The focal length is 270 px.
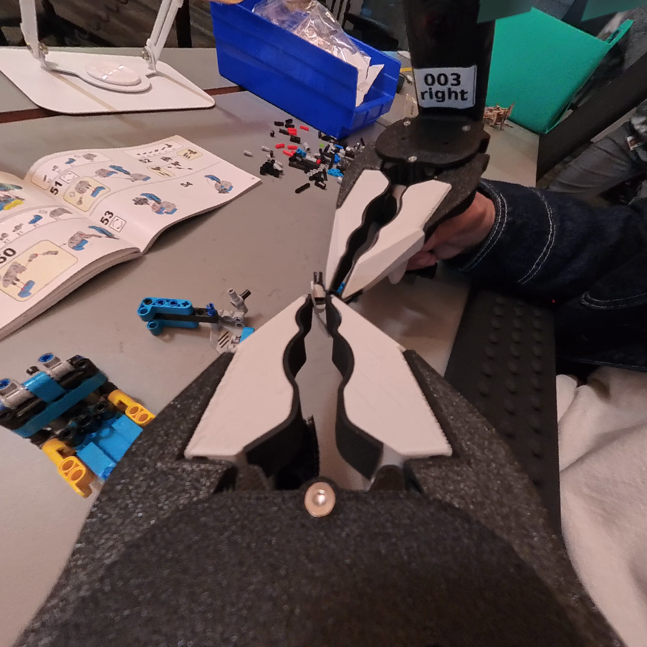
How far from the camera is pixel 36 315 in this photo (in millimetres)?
179

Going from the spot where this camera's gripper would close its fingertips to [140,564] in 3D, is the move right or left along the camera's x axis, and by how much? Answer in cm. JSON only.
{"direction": "left", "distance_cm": 2.9}

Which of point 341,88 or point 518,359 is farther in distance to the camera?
point 341,88

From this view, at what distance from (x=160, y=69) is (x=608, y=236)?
0.65m

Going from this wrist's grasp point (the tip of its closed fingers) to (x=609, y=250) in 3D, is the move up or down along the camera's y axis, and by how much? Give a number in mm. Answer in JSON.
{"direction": "up", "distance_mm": 54}

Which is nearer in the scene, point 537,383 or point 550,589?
point 550,589

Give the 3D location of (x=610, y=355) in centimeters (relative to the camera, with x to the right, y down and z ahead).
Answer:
(28.7, 3.2, 27.1)

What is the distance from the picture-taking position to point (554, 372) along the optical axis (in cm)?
25.8

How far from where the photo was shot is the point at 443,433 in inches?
2.67

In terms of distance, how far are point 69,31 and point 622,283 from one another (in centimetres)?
274.5

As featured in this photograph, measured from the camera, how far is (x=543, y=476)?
19.3 cm

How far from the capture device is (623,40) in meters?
1.22

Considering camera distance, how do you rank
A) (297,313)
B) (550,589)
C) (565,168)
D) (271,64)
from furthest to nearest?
(565,168), (271,64), (297,313), (550,589)

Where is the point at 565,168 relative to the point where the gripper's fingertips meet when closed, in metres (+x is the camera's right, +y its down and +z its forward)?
(1.021, -0.637, 0.990)

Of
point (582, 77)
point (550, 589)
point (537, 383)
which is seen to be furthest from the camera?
point (582, 77)

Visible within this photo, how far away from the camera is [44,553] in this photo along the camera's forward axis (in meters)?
0.12

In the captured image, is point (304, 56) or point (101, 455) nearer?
point (101, 455)

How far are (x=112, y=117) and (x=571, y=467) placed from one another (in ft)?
1.99

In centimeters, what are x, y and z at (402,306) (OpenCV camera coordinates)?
(8.3, -1.8, 28.4)

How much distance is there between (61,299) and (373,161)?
0.24 meters

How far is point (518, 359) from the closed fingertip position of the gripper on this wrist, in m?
0.22

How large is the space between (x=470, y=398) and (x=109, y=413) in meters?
0.24

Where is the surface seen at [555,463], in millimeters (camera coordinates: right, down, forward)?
(172, 104, 202)

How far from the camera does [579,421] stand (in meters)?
0.27

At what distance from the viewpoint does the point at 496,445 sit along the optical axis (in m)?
0.07

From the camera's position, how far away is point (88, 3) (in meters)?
2.03

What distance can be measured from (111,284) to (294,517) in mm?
233
